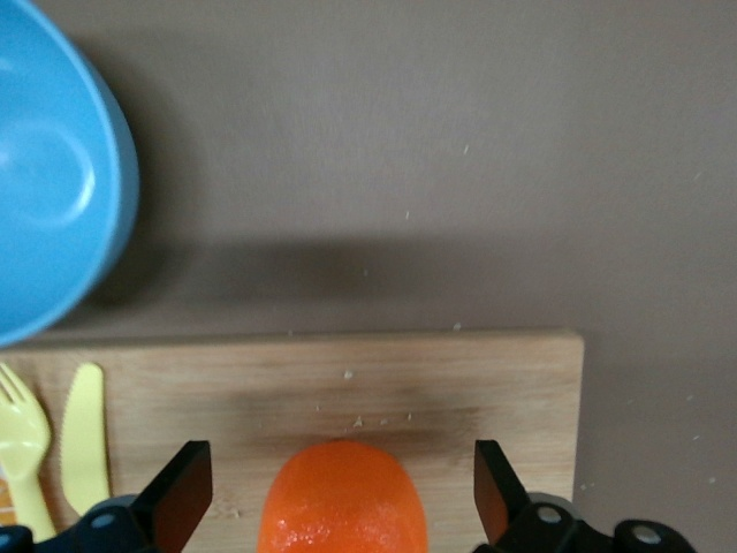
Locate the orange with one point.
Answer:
(343,498)
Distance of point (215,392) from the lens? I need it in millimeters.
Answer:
217 mm.
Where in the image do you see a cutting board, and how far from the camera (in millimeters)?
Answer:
(483,380), 221 mm
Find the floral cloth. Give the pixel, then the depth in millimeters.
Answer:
Can't see any floral cloth.
